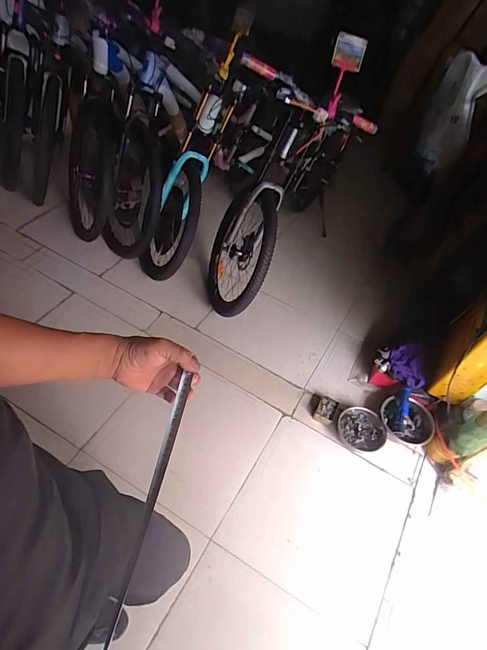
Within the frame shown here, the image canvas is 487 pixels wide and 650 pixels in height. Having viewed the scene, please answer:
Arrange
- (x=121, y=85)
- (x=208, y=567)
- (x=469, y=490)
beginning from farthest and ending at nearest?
(x=121, y=85), (x=469, y=490), (x=208, y=567)

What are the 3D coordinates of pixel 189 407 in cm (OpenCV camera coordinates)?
(-23.3, 36.6, 159.6)

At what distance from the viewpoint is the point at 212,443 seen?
151.9cm

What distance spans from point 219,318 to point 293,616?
124.5 cm

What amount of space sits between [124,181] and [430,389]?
5.366 ft

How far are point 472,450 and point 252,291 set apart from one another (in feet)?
3.492

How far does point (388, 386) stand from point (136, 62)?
1735mm

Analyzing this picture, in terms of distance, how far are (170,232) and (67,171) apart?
0.681 metres

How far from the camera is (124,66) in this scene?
1.715m

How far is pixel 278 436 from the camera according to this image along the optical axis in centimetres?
154.9

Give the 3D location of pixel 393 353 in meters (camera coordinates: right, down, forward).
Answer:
(0.656, 0.136, 1.668)

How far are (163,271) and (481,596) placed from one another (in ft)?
6.291

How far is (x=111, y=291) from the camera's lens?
190.0 cm

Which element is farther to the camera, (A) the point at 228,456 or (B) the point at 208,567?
(A) the point at 228,456

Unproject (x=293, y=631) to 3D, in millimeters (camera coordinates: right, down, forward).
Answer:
(153, 951, 1082)

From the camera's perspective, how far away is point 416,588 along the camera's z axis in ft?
4.064

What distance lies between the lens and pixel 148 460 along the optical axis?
57.10 inches

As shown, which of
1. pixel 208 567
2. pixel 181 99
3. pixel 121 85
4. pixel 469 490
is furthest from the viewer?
pixel 181 99

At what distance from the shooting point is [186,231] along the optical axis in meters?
1.774

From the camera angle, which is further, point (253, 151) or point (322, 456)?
point (253, 151)

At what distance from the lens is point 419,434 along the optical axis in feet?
5.049

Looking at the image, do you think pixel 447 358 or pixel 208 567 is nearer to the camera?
pixel 208 567

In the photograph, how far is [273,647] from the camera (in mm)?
1058
